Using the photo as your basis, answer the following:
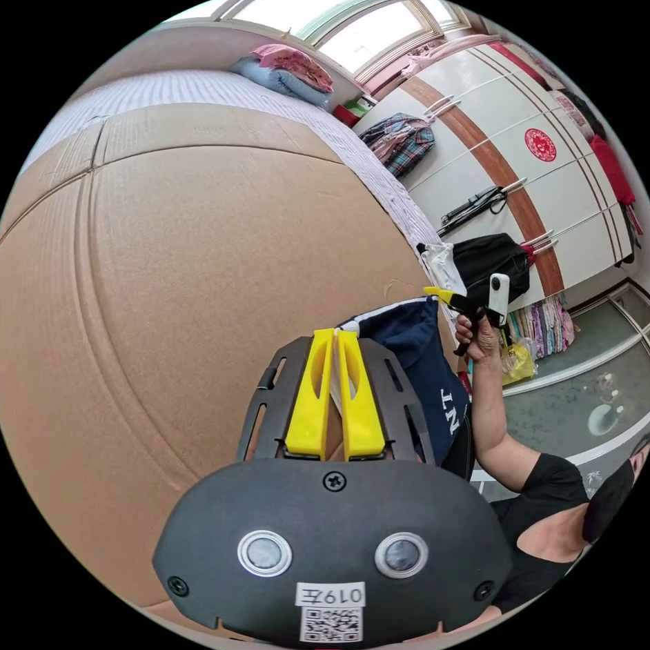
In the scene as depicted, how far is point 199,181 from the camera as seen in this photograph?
210mm

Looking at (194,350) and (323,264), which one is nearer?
(194,350)

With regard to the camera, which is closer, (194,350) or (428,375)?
(194,350)

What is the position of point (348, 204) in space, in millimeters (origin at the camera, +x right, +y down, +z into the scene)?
(59, -307, 441)

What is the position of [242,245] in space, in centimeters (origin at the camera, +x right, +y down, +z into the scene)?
(-10.6, -10.3, 22.7)

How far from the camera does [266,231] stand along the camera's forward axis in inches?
10.12

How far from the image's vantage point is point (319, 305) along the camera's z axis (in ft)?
0.882

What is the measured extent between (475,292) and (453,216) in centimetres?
77.7

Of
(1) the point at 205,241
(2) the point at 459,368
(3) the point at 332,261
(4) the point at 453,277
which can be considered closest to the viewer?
(1) the point at 205,241

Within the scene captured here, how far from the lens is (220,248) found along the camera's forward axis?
20.6 cm

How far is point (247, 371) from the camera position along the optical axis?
184 mm

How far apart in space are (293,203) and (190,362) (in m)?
0.311

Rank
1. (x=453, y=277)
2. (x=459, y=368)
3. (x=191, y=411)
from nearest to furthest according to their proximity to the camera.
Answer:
(x=191, y=411)
(x=453, y=277)
(x=459, y=368)

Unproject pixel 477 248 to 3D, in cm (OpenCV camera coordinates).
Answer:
(140.5, -71.8, 138.1)

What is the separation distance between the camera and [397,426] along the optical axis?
0.215 feet

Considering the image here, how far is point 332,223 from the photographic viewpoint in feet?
1.186

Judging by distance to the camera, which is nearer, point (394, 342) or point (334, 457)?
point (334, 457)

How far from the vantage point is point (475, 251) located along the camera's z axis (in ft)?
4.618

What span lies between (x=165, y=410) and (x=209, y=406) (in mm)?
42

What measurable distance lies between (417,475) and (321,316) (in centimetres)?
23.1

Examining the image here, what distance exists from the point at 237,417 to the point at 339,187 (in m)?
0.563

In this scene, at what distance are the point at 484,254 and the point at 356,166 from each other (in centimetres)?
147.9

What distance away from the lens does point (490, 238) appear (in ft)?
4.234
